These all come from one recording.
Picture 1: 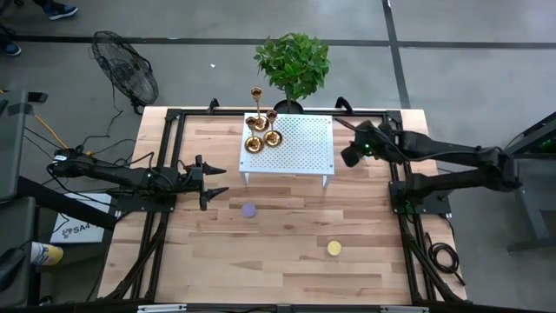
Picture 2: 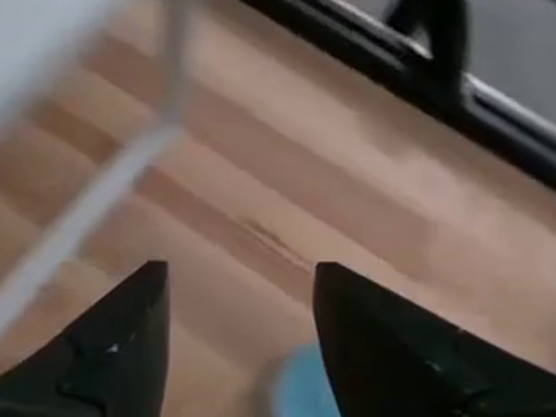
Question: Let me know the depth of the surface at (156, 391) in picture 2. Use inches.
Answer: 3.5

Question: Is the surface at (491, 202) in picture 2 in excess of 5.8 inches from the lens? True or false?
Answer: true

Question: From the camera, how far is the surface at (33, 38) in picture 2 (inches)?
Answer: 5.0

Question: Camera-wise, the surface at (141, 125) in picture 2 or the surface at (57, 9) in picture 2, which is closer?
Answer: surface at (57, 9) in picture 2

